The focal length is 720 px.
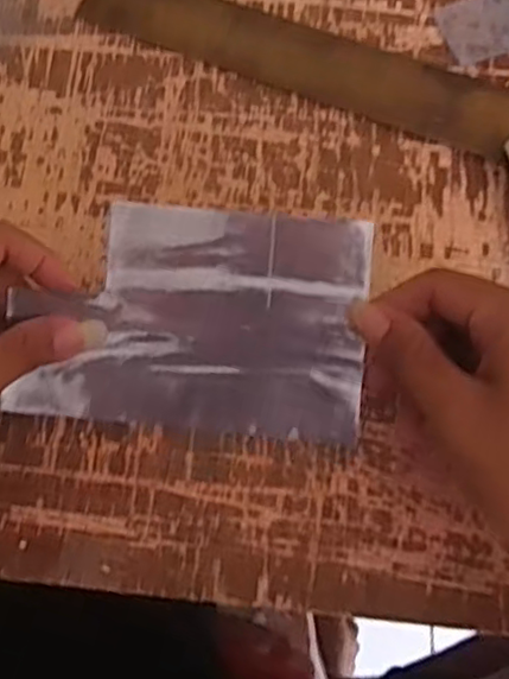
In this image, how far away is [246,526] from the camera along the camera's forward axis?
37.4 cm

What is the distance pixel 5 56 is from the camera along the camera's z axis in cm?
41.8

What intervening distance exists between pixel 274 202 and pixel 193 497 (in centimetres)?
16.3

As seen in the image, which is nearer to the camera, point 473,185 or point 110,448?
point 110,448

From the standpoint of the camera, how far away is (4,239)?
31.8 cm

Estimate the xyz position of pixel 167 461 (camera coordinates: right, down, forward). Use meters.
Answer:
(-0.045, 0.058, 0.377)

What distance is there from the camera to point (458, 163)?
422 millimetres

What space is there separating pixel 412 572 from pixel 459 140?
9.04 inches

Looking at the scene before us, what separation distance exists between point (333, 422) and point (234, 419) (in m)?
0.050

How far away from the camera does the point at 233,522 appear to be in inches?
14.71

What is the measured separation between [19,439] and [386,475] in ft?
0.601

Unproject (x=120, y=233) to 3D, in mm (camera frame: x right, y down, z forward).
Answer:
(-66, -52, 346)

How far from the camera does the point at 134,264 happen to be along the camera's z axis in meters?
0.353

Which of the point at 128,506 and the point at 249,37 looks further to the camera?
the point at 249,37

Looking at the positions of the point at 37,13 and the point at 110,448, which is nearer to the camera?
the point at 110,448

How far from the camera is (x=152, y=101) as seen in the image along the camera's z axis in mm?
419

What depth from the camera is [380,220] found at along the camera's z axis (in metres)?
0.411

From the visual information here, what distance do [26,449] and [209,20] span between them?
27.8 centimetres

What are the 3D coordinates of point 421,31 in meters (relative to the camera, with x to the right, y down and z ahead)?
(0.105, -0.193, 0.442)

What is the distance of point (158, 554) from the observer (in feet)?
1.209

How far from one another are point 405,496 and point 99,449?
0.151 m
